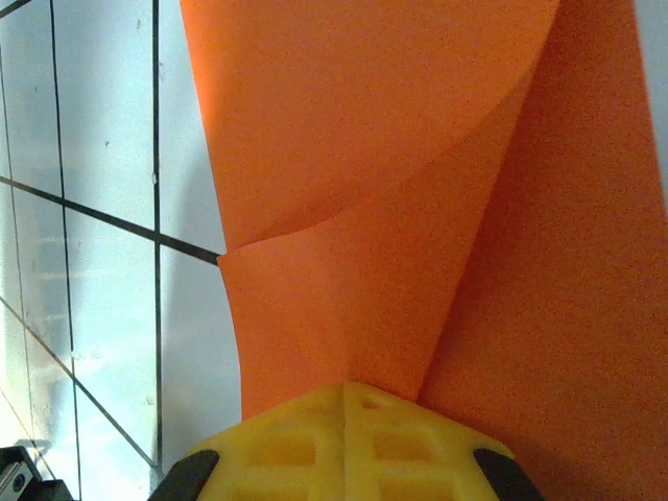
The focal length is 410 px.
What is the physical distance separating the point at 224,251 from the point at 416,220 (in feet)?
0.23

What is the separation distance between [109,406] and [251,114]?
6.91 inches

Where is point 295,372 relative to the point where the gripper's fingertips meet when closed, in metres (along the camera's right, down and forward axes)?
(-0.012, -0.005, 0.010)

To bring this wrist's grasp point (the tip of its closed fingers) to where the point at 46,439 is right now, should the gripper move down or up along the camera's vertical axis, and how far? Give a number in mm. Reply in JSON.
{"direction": "down", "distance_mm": 97}

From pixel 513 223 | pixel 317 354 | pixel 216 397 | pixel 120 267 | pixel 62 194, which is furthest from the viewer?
pixel 62 194

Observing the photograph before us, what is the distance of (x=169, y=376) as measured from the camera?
0.15 metres

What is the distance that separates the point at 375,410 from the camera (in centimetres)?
7.7

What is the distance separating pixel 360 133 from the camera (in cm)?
7.7

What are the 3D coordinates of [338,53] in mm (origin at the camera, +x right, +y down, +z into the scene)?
(1, -37, 76)

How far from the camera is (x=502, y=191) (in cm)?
6.1

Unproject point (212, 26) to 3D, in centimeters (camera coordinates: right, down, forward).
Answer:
(-2.9, -5.5, 9.9)

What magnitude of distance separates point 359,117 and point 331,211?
0.063 feet

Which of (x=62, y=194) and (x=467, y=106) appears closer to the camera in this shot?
(x=467, y=106)

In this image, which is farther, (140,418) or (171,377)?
(140,418)

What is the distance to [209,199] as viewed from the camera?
0.12 m

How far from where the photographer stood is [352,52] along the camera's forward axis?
0.07 metres

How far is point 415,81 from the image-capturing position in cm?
6.7

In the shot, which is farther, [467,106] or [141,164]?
[141,164]

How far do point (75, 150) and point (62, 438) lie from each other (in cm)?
19.0

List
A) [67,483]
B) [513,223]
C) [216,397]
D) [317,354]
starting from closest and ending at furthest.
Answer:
1. [513,223]
2. [317,354]
3. [216,397]
4. [67,483]

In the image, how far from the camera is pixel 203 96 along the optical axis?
0.359 feet

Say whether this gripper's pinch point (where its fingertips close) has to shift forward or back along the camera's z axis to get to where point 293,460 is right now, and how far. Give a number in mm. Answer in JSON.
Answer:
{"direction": "back", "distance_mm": 23}

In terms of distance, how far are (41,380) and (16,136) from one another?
0.535ft

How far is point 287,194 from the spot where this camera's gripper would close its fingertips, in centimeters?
5.0

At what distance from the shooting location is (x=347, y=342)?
0.09m

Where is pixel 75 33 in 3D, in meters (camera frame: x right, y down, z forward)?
(-0.111, -0.095, 0.176)

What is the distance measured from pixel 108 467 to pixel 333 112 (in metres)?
0.22
